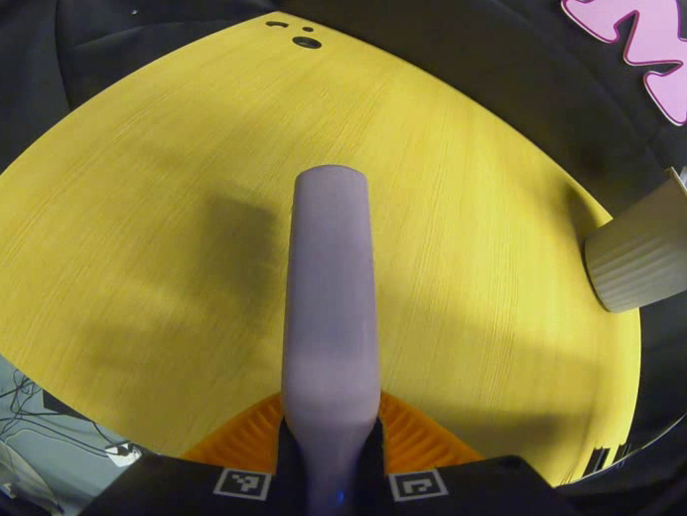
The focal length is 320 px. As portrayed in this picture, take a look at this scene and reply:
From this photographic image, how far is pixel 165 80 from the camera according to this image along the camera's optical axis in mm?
286

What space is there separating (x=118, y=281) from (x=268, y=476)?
7.78 inches

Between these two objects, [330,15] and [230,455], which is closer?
[230,455]

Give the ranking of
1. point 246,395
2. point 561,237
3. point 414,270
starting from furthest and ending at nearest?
1. point 561,237
2. point 414,270
3. point 246,395

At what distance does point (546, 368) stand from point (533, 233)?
22.2 centimetres

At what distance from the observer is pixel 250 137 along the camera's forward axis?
29.3cm

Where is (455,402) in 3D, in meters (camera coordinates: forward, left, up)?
(0.252, -0.104, -0.150)

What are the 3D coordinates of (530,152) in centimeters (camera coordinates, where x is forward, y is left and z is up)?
(54.1, -39.0, 24.2)

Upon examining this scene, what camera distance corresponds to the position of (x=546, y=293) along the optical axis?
1.208 ft

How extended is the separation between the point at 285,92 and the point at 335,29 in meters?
0.32

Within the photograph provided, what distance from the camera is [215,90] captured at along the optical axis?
0.31 m

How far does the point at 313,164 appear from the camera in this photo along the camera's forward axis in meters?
0.31

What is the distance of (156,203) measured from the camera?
227mm

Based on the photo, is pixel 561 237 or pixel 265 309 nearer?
pixel 265 309

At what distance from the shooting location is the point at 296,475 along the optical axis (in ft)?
0.24

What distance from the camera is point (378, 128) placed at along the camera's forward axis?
0.38 meters

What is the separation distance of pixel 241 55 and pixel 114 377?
469mm

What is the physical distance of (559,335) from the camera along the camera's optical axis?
34.7 cm

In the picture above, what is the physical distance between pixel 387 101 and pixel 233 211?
1.029 feet

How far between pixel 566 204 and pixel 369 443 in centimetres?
63.2

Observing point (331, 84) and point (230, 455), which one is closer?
point (230, 455)

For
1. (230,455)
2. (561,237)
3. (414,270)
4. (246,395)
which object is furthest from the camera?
(561,237)

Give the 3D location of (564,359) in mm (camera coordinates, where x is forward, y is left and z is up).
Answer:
(333, -301, -156)
